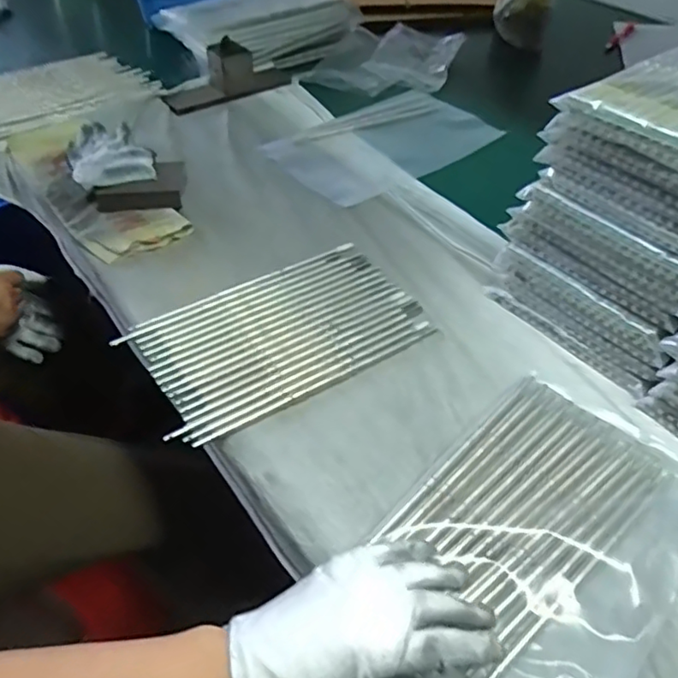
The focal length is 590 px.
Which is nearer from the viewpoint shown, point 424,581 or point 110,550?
point 424,581

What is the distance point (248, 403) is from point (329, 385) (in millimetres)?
74

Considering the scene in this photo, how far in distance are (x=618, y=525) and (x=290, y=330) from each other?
1.084 feet

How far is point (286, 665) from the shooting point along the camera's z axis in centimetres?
31.0

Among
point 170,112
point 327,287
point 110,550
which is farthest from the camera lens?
point 170,112

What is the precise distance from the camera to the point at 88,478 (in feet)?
2.184

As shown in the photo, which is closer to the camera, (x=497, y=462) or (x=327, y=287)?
(x=497, y=462)

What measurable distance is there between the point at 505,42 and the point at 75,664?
48.50 inches

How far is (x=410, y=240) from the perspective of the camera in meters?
0.706

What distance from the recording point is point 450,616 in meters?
0.337

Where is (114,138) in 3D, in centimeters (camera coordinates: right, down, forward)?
(-30.3, -27.1, 80.0)

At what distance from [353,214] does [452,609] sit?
51.0 cm

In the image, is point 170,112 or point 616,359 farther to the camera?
point 170,112

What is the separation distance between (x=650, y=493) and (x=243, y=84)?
82.5 centimetres

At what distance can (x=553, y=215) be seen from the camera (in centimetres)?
54.8

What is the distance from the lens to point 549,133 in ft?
1.697

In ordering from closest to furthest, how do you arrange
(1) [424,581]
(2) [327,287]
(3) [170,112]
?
1. (1) [424,581]
2. (2) [327,287]
3. (3) [170,112]

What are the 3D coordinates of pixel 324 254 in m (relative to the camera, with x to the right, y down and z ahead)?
(-0.017, -0.095, 0.667)

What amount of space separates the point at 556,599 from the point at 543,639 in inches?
1.09

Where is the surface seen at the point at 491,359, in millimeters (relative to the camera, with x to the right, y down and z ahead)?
(147, 19, 571)

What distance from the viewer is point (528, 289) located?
0.603 m

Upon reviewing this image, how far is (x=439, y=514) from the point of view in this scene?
1.447 ft

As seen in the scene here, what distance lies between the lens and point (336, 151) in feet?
2.787
